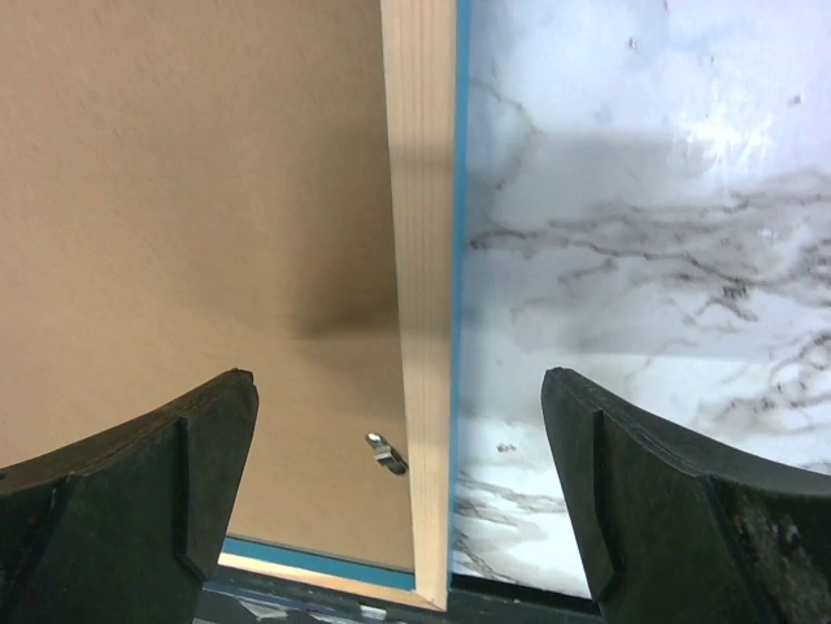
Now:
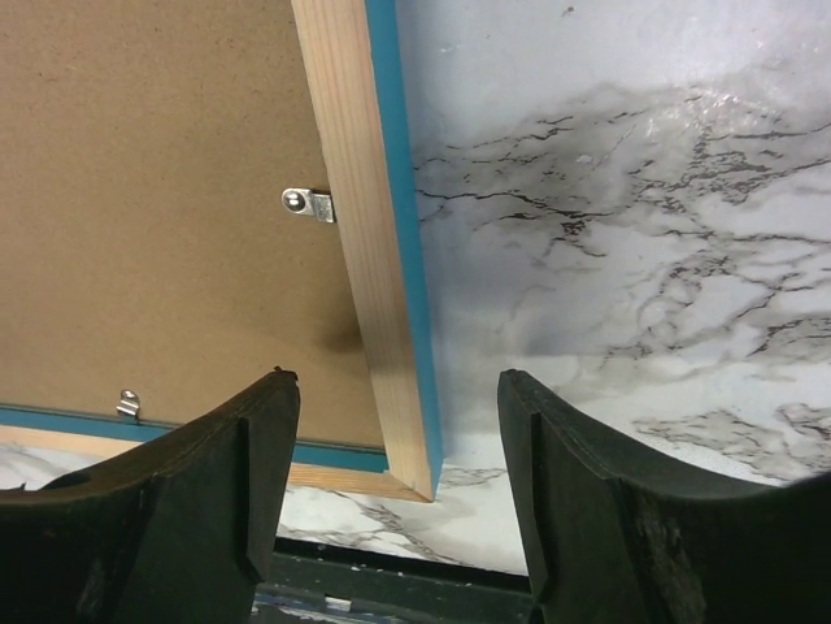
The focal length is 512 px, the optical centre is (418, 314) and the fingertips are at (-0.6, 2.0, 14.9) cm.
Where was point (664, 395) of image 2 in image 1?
[773, 445]
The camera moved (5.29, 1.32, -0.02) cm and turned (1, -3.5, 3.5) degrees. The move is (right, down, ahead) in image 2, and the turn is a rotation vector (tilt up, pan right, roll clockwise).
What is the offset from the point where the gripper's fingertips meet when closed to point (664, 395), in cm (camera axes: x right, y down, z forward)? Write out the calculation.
Match in image 1: (773, 445)
Lens distortion: small
Without the rotation = (773, 445) rotated by (-1, 3.5, -3.5) degrees = (831, 437)
Disparity in x = 831 - 664 = 167 px
Pixels from centre = 831 - 418 = 413 px
Depth = (focal length * move right - pixels from centre * move ahead) / disparity = (512 * 5.29 - 413 * (-0.02)) / 167 = (2708.48 - (-8.26)) / 167 = 2716.74 / 167 = 16.3 cm
Right of the camera = (x - centre x) * depth / focal length = (664 - 418) * 16.3 / 512 = 7.8 cm
Down from the camera = (y - centre y) * depth / focal length = (395 - 314) * 16.3 / 512 = 2.6 cm
Offset = (right, down, depth) - fingertips = (7.8, 2.6, 16.3) - (-0.6, 2.0, 14.9) = (8.4, 0.6, 1.4) cm
Would the fingertips close on that exact spot? no
